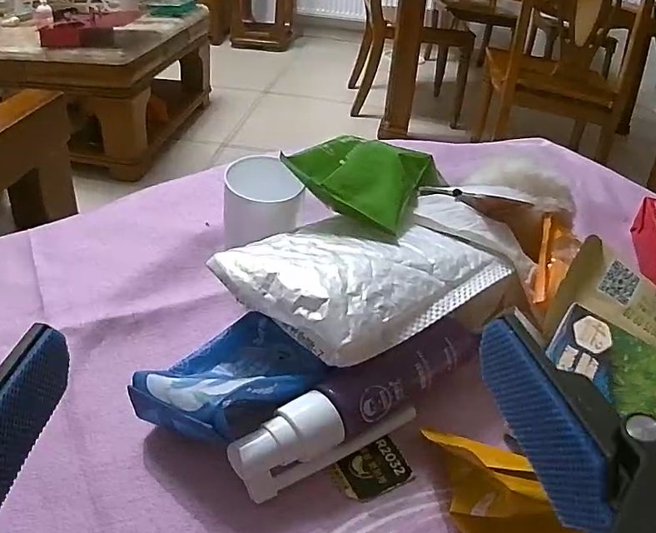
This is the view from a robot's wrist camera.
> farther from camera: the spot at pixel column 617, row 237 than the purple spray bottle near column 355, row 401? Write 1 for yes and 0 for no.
1
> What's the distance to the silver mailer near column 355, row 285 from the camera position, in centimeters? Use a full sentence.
Relative to the camera, the silver mailer near column 355, row 285 sits at a depth of 16.2 cm.
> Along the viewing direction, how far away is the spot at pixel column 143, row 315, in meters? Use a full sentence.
From where the picture was taken, the spot at pixel column 143, row 315 is about 0.230 m away.
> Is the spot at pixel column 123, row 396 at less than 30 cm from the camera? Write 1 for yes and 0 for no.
1
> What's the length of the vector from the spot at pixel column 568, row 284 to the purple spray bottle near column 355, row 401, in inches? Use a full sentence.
distance from the spot at pixel column 568, row 284 to the purple spray bottle near column 355, row 401 is roughly 3.4 in
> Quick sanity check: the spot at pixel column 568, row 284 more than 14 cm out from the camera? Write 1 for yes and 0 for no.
1
